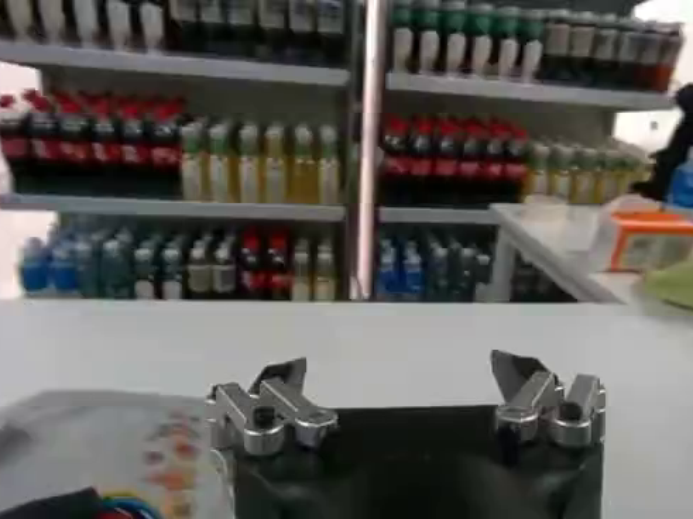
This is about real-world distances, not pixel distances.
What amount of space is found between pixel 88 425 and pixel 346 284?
3.320 feet

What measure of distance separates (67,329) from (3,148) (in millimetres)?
947

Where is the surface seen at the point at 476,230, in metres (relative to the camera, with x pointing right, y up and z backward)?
(0.433, 0.096, -1.522)

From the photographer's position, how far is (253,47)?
49.09 inches

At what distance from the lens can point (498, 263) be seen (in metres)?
1.115

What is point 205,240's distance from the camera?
1475mm

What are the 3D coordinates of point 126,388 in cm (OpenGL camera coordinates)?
(-20.2, -11.9, -44.7)

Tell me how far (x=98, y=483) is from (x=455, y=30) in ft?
4.119

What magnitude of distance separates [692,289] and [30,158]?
1.495 meters

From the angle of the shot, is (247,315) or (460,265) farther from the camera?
(460,265)

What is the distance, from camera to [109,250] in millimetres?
1364

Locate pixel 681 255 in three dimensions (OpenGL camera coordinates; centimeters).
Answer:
(56.0, 0.6, -72.8)

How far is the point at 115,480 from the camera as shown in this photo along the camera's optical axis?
0.344 meters

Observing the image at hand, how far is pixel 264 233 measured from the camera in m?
1.485

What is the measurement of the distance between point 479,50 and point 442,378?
1.051m

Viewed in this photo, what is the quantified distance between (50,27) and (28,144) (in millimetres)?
289

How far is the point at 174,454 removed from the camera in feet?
1.202

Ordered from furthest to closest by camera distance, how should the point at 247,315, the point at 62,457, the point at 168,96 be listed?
the point at 168,96, the point at 247,315, the point at 62,457

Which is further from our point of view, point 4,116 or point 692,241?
point 4,116

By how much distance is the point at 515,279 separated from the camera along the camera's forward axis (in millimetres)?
1268

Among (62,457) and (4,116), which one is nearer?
(62,457)

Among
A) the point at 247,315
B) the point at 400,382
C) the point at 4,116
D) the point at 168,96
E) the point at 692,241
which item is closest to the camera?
the point at 400,382

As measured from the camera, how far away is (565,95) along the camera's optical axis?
1.239m
